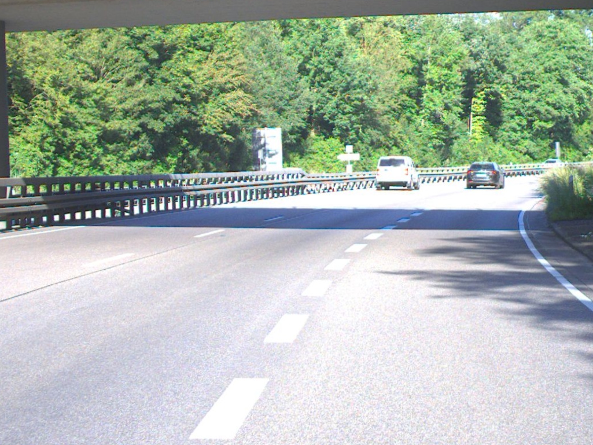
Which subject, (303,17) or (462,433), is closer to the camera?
(462,433)

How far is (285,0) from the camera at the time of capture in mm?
45150

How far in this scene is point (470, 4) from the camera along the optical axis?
46014 millimetres

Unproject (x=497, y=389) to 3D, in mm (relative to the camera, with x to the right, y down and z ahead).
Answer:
(1385, 1140, 13617)

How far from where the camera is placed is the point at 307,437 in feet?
37.3

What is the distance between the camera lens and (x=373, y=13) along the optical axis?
4757 centimetres

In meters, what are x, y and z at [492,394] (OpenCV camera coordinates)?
(1.32, 1.15, 13.31)

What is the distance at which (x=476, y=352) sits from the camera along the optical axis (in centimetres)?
1614

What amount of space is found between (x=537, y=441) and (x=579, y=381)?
10.7ft

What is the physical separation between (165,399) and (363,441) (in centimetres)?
234

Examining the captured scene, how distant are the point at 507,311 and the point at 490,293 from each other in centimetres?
299

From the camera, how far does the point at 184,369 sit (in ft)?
48.9

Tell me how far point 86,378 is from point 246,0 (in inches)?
1229

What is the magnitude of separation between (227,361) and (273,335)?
2234 mm

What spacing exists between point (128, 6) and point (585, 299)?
2520 centimetres

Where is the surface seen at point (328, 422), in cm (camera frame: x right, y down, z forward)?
(20, 121, 1211)

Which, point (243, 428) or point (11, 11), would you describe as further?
point (11, 11)

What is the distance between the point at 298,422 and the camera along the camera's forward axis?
466 inches

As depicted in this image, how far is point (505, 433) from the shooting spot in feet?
37.4

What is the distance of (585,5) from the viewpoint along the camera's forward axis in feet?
152
